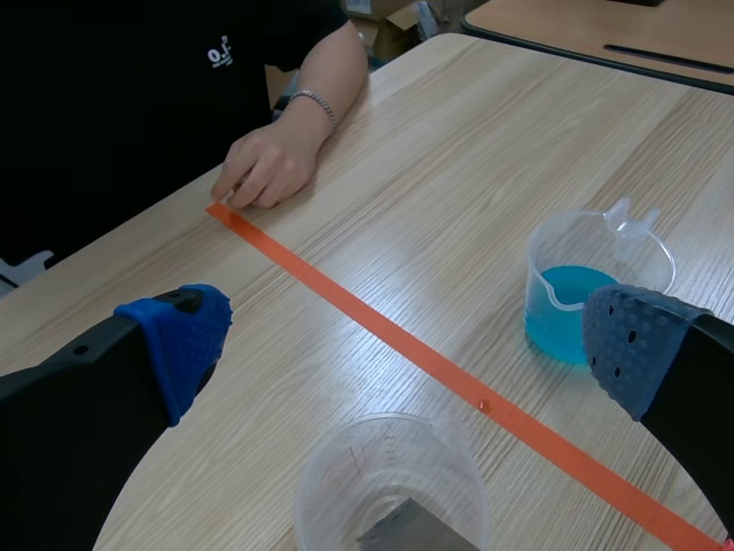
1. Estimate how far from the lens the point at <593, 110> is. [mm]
Around 571 mm
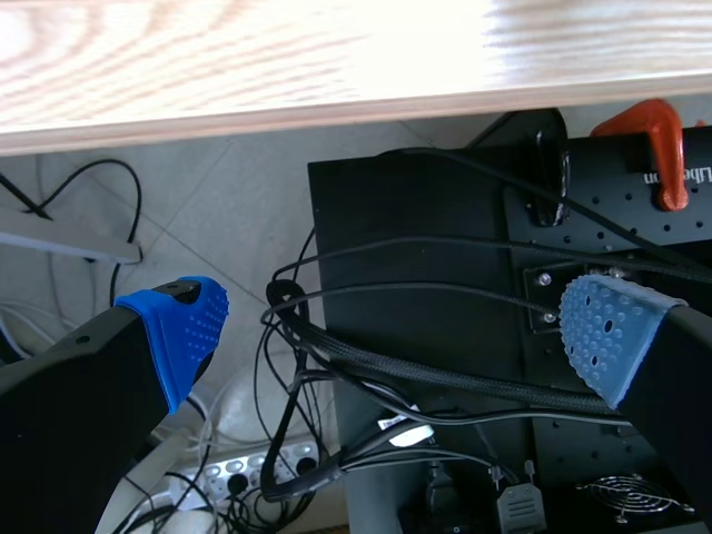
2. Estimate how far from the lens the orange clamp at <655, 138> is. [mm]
Around 372 mm
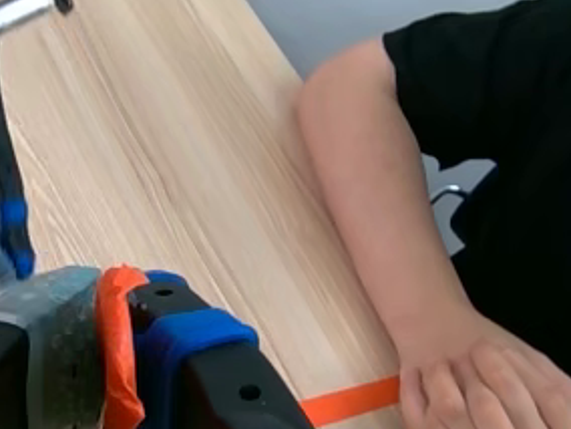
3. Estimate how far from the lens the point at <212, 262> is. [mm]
Around 559 mm
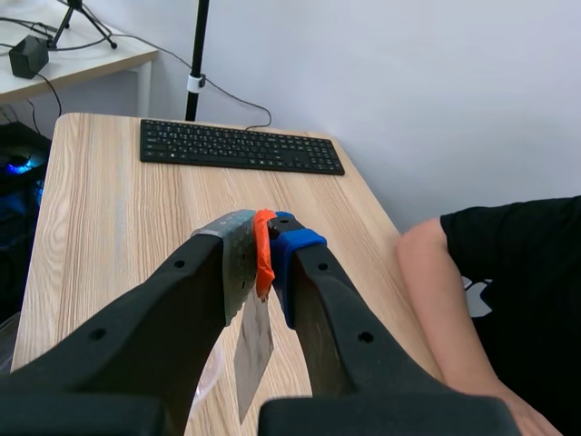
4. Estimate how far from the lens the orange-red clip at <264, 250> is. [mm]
Around 111 mm
